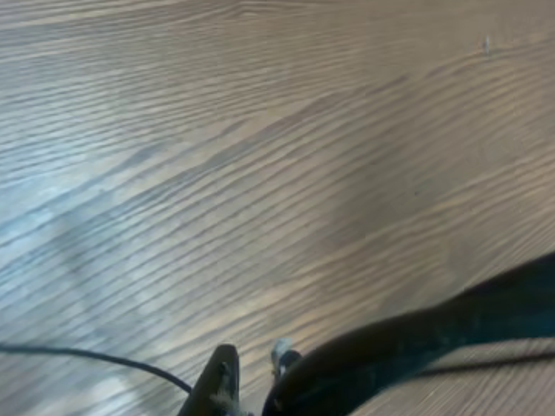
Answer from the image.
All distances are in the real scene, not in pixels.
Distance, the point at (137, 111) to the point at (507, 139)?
About 401 mm.

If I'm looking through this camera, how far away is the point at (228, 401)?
Looks like 72 mm.

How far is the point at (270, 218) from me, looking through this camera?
That's 370 mm.

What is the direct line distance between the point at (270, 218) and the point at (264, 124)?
73 mm

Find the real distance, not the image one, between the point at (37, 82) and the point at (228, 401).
289 mm or so.

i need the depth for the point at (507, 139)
The depth is 542 mm.

